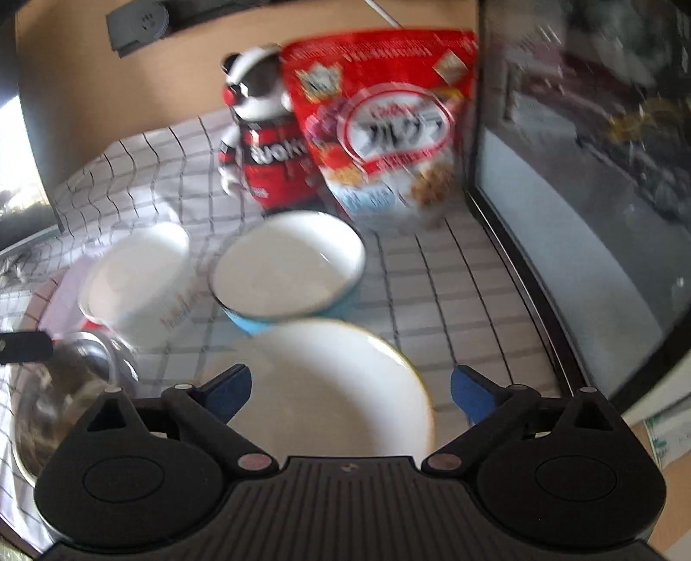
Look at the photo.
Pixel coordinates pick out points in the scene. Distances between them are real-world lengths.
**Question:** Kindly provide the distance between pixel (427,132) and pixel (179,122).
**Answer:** Approximately 36.0 centimetres.

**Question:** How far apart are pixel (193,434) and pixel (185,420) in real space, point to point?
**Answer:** Approximately 0.5 centimetres.

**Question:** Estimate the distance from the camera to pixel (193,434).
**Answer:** Approximately 6.5 centimetres.

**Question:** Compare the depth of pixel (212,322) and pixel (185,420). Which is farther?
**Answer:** Pixel (212,322).

